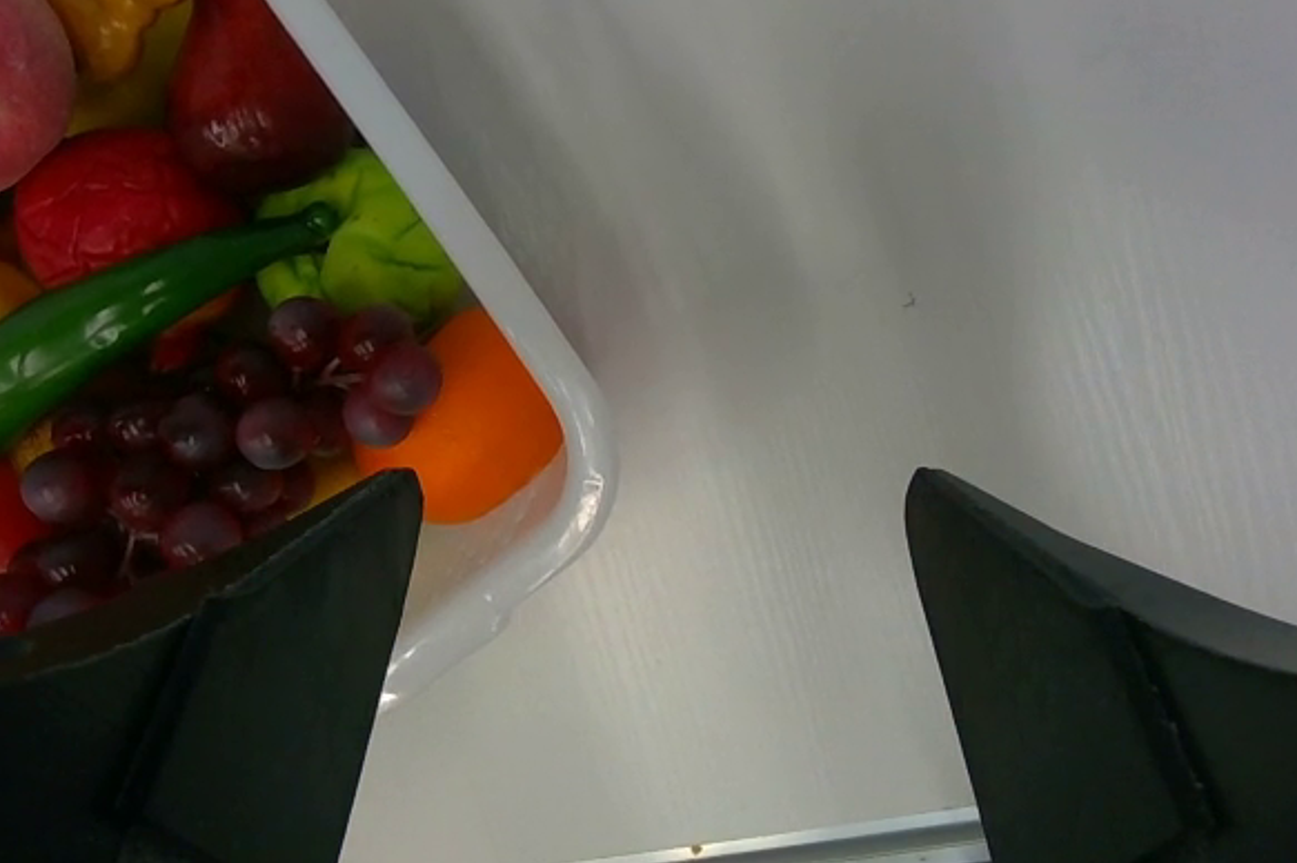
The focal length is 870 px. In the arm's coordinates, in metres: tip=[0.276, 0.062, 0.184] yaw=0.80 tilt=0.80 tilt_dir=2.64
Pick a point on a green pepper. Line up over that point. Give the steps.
Green pepper: pixel (43, 352)
Spot straight below the gripper: (790, 384)
Offset right in the picture ≈ -0.189 m
Offset up in the picture ≈ 0.018 m
Picture right, in the arm's axes = (cos(yaw), sin(yaw)) = (cos(0.80), sin(0.80)) = (0.697, 0.717)
Picture up, in the arm's axes = (-sin(yaw), cos(yaw)) = (-0.717, 0.697)
Move = offset right × picture right + offset up × picture up = -0.189 × (0.697, 0.717) + 0.018 × (-0.717, 0.697) = (-0.145, -0.123) m
New position = tip + move = (0.276, 0.062) + (-0.145, -0.123) = (0.131, -0.061) m
Distance to move = √((-0.145)² + (-0.123)²) = 0.190 m
Already lined up (within 0.02 m)? 0.190 ≥ 0.02, so no
